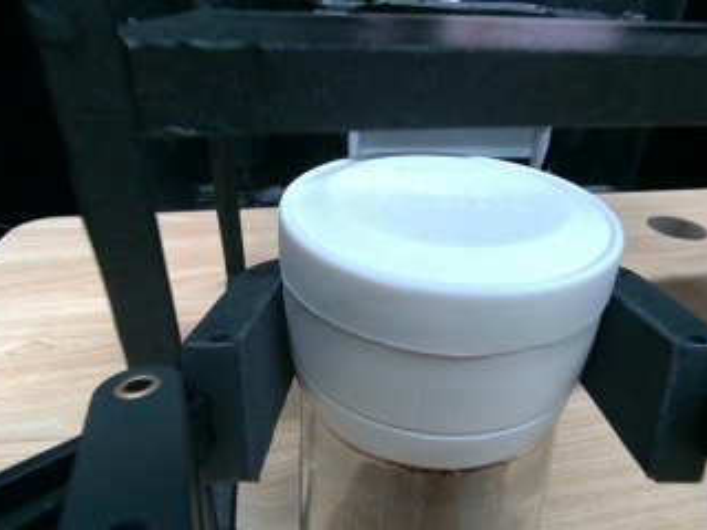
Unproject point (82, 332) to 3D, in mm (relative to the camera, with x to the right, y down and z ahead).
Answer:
(-156, 39, 287)

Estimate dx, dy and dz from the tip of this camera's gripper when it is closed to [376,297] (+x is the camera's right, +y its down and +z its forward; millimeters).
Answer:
(-14, -3, -46)

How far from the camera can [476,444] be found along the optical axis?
7.6 centimetres

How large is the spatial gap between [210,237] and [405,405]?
34.8 cm

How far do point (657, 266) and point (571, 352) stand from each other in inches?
13.57

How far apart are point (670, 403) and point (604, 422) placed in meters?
0.180

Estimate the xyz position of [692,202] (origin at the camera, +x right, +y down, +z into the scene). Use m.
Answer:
(0.353, -0.066, 0.473)

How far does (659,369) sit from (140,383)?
7.6 cm

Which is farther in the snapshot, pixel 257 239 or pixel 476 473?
pixel 257 239

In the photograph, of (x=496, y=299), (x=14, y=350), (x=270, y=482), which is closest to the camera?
(x=496, y=299)

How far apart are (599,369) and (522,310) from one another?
0.033 m

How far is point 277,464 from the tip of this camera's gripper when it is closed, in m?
0.131

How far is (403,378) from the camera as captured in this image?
7.1 cm

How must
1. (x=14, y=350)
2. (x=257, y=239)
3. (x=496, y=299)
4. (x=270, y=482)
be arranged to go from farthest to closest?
(x=257, y=239), (x=14, y=350), (x=270, y=482), (x=496, y=299)

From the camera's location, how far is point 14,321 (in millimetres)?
297

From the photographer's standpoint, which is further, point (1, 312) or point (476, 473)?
point (1, 312)

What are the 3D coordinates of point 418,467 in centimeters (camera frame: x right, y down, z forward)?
(1.1, 3.3, 7.8)

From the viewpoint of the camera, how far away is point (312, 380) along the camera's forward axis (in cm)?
8.3

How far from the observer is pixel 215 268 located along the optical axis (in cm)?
35.3

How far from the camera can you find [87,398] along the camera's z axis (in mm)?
242

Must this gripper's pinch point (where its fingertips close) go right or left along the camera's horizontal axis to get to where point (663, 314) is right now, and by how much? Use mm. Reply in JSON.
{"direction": "right", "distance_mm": 33}

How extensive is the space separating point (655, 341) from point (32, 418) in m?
0.259

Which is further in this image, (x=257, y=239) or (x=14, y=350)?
(x=257, y=239)

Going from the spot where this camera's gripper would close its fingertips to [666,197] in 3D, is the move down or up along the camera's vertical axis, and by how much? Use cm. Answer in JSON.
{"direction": "up", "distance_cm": 7.8}

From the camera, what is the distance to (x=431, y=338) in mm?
66

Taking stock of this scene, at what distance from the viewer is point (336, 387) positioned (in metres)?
0.078

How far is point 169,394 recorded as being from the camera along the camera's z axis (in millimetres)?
65
